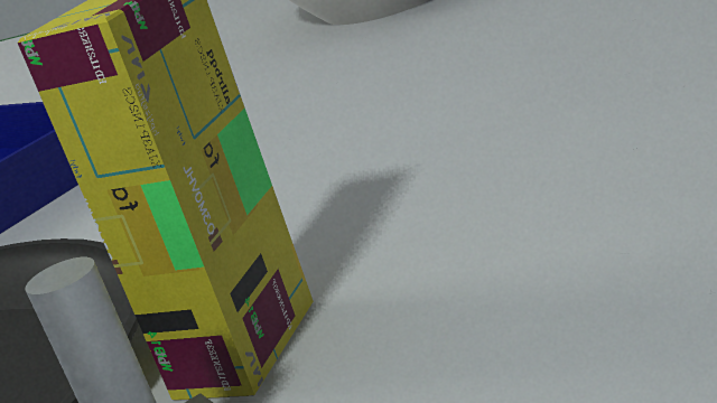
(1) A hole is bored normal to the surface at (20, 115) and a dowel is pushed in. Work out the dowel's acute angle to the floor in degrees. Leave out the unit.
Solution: 0
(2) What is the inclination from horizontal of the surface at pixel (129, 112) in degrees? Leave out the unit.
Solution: 90
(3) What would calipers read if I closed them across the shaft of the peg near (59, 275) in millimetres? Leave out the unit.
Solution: 16
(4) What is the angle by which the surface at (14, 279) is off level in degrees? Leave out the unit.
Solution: 28
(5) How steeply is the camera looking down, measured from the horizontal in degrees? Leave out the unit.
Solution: 22
